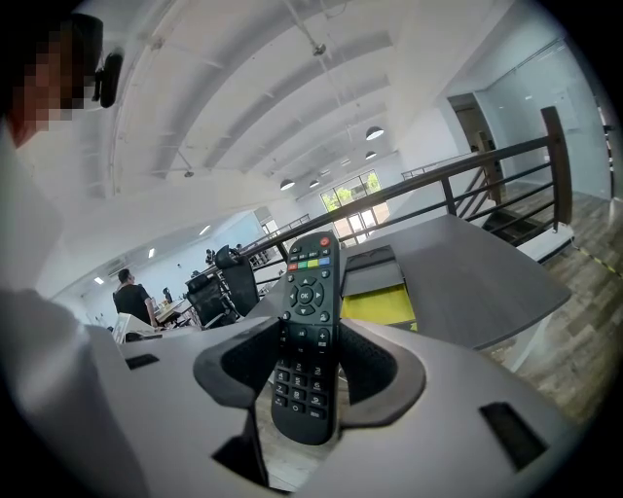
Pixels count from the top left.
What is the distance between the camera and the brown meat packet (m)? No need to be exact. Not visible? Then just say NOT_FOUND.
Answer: NOT_FOUND
At which pixel can you see the black remote control, and how far away, in m? Not visible? Then just say NOT_FOUND.
Answer: (x=309, y=330), 0.1 m
